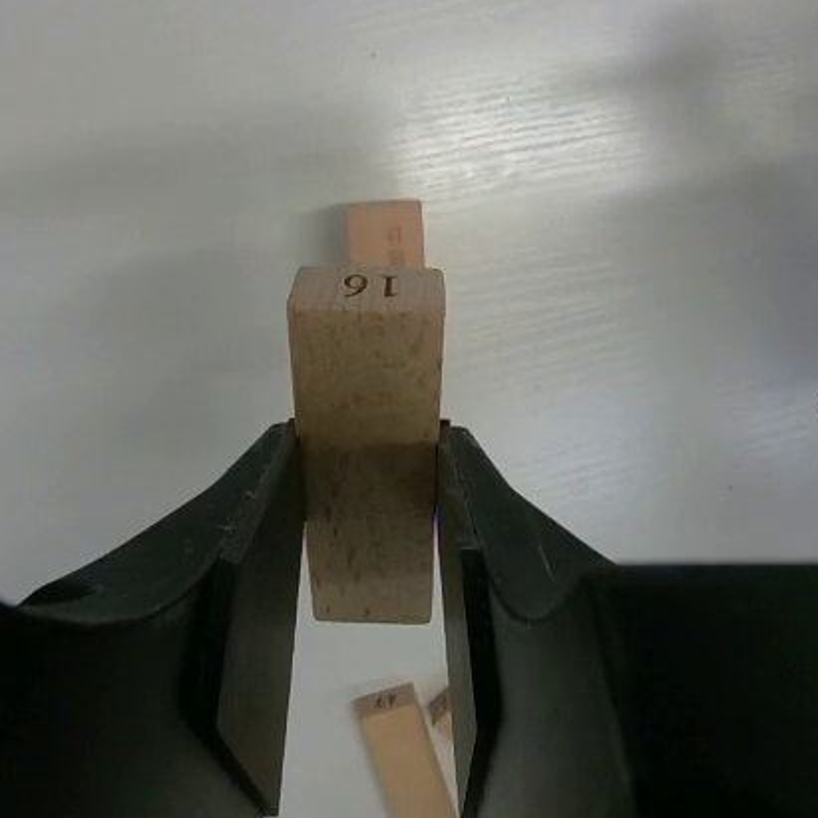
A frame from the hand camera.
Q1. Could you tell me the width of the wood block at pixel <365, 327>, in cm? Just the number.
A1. 2.3

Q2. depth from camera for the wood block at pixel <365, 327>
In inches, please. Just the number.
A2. 4.7

